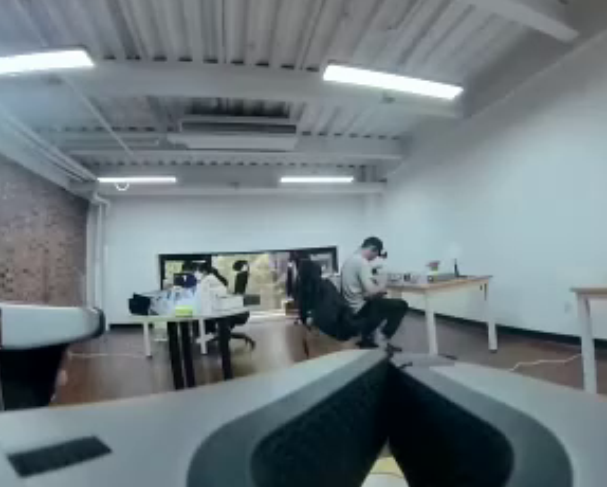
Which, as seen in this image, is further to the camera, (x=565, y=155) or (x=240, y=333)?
(x=240, y=333)

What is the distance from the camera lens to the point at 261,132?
3.651 metres

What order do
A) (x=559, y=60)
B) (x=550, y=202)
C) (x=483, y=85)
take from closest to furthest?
1. (x=559, y=60)
2. (x=550, y=202)
3. (x=483, y=85)

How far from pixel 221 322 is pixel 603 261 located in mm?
3098

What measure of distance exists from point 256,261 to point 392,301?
3067mm

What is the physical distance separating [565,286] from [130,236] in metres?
5.957

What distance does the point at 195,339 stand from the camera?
14.271 ft

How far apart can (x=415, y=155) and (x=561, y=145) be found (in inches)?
96.97

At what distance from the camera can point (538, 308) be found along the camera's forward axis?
2534 mm

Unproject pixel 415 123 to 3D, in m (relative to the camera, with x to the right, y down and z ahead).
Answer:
(1.546, -1.698, 4.131)

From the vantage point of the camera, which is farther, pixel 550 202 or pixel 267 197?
pixel 267 197

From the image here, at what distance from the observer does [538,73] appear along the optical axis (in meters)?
2.036

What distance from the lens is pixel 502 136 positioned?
2714 mm

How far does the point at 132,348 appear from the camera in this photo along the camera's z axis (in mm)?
4264

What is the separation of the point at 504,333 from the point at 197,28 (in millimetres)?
4159

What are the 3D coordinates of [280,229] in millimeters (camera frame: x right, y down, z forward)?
(-397, -228, 5543)

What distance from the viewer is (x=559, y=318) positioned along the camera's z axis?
2.303 metres

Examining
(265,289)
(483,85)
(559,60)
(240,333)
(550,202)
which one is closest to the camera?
(559,60)

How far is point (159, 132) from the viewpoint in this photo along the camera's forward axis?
4.089 meters

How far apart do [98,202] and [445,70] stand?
5445 mm

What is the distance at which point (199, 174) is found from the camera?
5145 mm

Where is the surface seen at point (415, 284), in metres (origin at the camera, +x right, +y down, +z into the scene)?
(0.976, 0.386, 2.734)

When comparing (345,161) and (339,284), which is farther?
(345,161)
